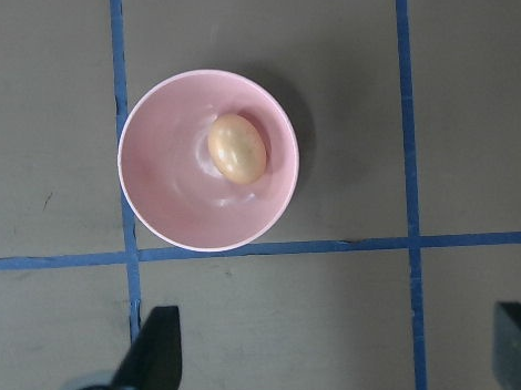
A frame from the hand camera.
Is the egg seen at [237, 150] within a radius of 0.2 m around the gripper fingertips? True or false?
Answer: false
